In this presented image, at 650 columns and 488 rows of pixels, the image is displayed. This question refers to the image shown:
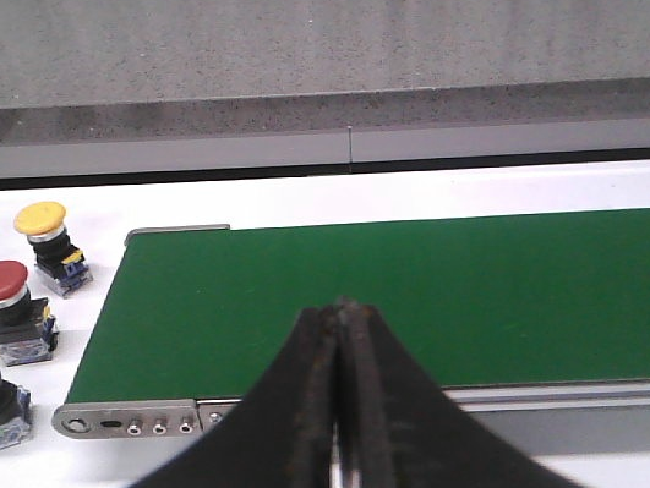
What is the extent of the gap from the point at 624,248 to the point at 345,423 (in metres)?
0.37

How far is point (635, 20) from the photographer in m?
0.64

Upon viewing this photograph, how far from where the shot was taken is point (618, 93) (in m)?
0.56

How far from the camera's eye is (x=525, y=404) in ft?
1.13

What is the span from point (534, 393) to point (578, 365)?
31mm

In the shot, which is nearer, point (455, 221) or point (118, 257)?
point (455, 221)

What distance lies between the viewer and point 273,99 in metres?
0.56

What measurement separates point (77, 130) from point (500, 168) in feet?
1.39

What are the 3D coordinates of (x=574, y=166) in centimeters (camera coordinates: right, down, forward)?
(25.5, -7.9, 60.8)

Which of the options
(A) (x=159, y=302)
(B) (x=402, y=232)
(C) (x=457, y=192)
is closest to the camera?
(A) (x=159, y=302)

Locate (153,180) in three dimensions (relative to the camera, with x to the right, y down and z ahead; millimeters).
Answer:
(-181, -67, 634)

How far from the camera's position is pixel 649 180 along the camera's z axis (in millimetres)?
582

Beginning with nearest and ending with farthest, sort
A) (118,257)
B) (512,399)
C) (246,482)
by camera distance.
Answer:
(246,482) < (512,399) < (118,257)

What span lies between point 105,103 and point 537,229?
0.41 metres

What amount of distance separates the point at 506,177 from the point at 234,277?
1.047 ft

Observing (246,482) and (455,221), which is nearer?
(246,482)

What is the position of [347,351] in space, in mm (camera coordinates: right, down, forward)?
(4, 18, 104)

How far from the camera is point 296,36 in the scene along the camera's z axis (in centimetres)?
66.5

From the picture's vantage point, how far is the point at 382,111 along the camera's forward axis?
0.57 meters

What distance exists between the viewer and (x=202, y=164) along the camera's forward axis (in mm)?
623

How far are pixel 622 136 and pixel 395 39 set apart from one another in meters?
0.25

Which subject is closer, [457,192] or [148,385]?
[148,385]

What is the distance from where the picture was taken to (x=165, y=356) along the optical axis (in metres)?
0.37
